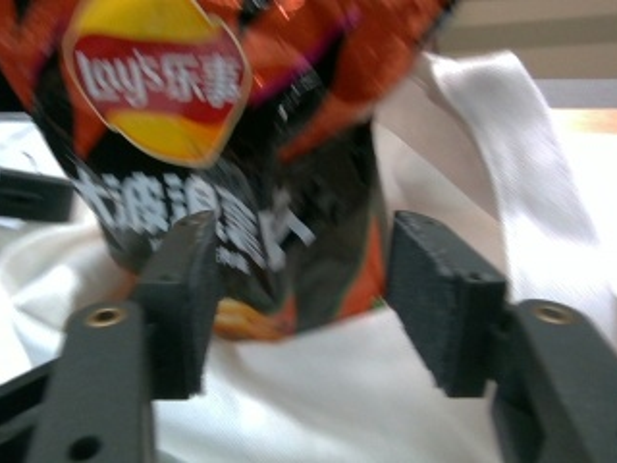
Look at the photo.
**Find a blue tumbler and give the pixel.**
can't see any blue tumbler

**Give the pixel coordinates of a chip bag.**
(191, 124)

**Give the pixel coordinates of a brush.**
brush not visible

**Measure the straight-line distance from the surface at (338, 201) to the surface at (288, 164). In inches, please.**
0.8 in

